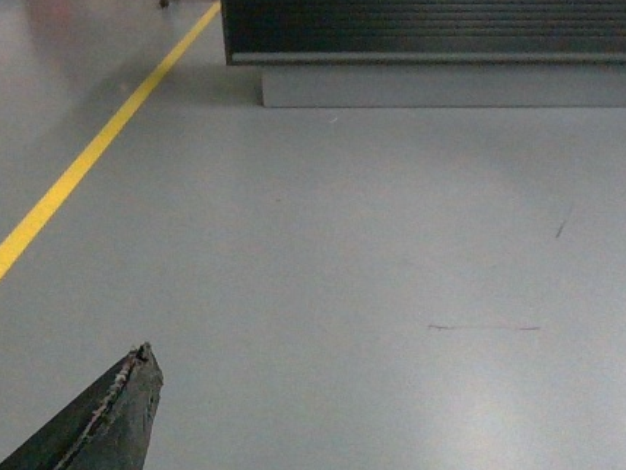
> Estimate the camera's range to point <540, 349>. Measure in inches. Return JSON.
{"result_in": 36}
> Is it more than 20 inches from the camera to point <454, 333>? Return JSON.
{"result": true}
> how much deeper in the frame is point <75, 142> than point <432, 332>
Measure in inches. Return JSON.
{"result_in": 27}
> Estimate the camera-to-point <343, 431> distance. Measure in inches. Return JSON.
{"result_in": 31}
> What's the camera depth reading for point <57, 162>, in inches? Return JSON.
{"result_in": 60}
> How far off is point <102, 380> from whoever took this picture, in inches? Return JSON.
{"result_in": 4}
